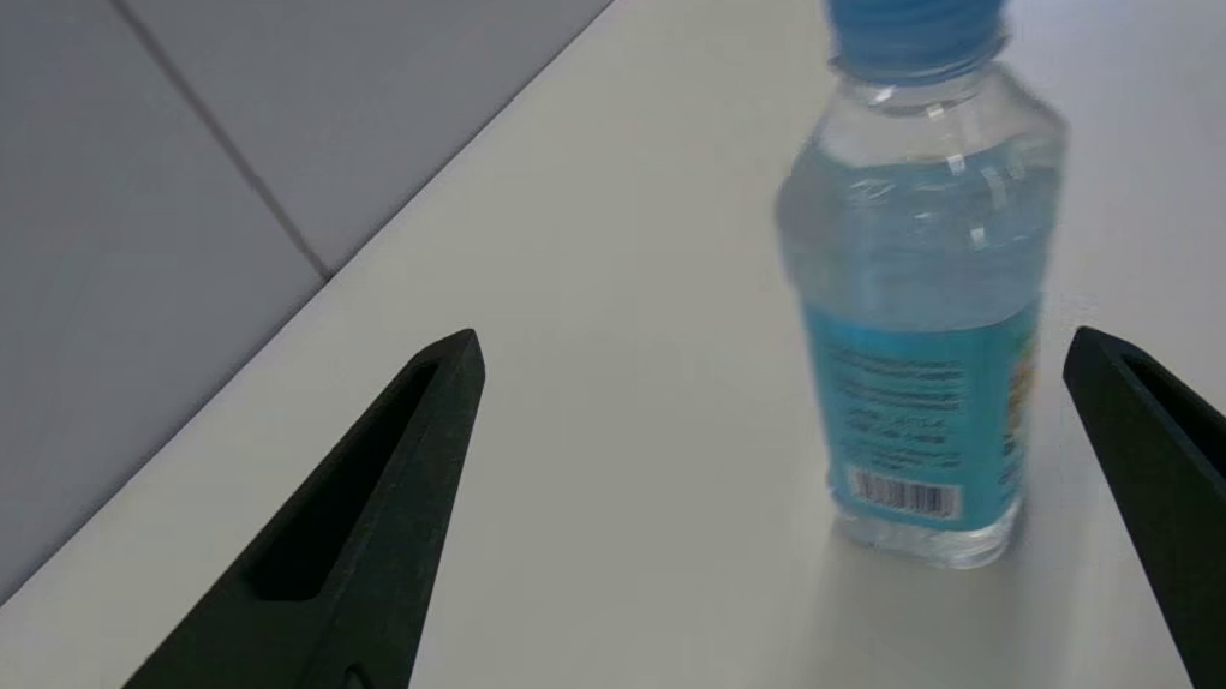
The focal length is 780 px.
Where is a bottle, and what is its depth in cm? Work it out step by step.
Pixel: (922, 283)
Endpoints: (777, 230), (1047, 265)
Span in pixels = √((1047 - 777)² + (265 - 230)²) = 272 px
Real span ≈ 5.5 cm
Depth = focal length · real span / span in pixels = 780 · 5.5 / 272 = 15.8 cm
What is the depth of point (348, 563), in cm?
7.5
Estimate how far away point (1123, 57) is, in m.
0.411
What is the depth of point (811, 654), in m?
0.236
